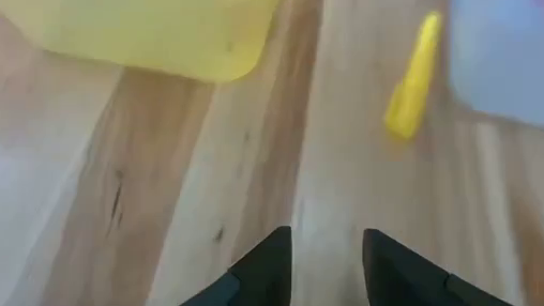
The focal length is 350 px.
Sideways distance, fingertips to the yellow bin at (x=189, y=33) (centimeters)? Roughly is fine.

5 left

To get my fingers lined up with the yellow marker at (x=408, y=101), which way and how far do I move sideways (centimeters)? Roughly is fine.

4 right

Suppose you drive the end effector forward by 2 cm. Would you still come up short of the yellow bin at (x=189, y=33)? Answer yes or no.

yes

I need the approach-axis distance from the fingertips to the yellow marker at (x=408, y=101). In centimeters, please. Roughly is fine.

6

